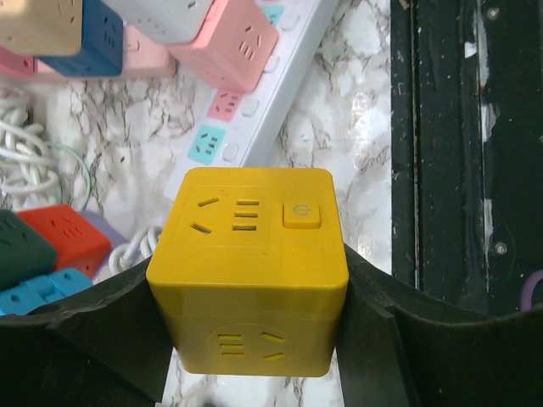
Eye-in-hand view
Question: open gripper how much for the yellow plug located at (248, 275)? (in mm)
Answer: Something like 56 millimeters.

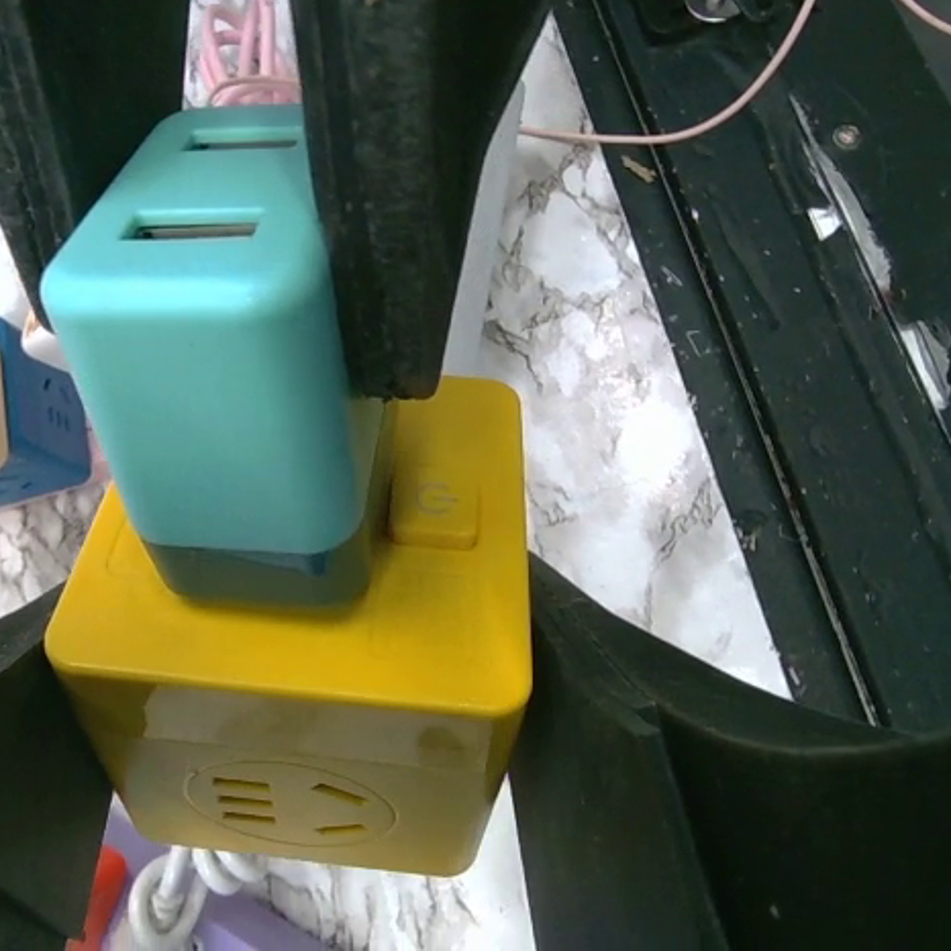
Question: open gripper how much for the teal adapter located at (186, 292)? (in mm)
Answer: Something like 24 millimeters.

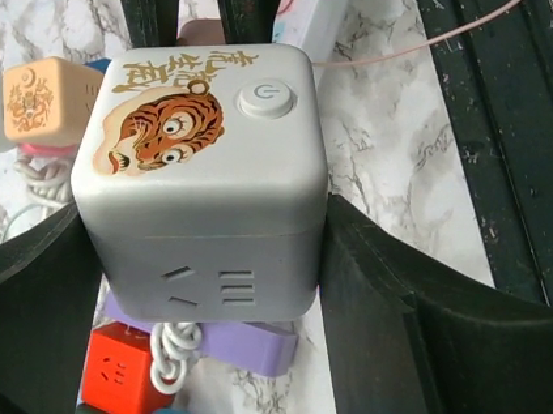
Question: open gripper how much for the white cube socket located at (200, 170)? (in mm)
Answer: Something like 54 millimeters.

